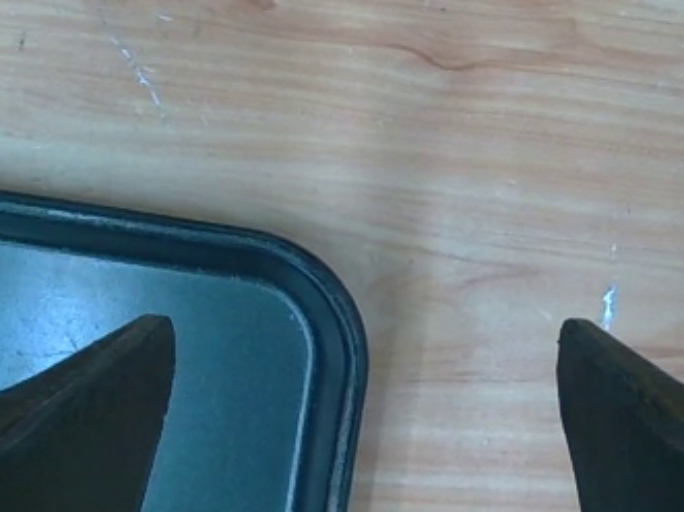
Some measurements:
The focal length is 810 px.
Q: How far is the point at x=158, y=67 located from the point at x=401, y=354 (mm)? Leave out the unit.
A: 114
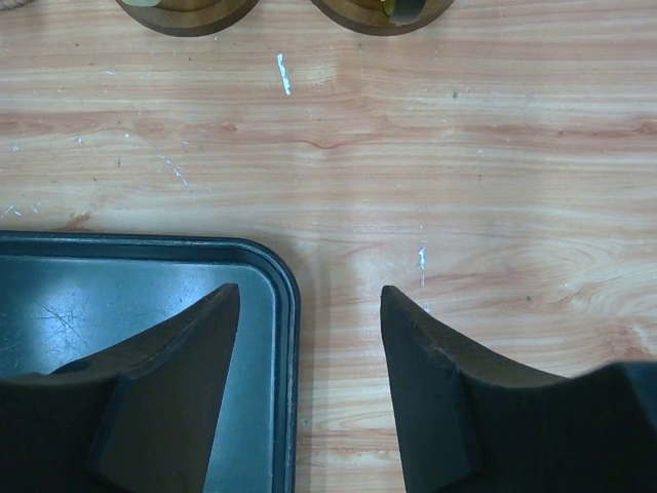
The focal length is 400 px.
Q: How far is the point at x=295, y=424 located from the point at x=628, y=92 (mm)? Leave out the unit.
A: 287
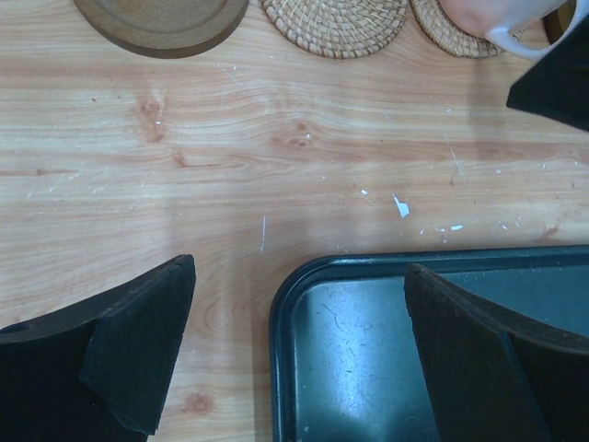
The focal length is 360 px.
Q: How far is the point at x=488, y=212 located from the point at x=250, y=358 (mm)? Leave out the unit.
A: 188
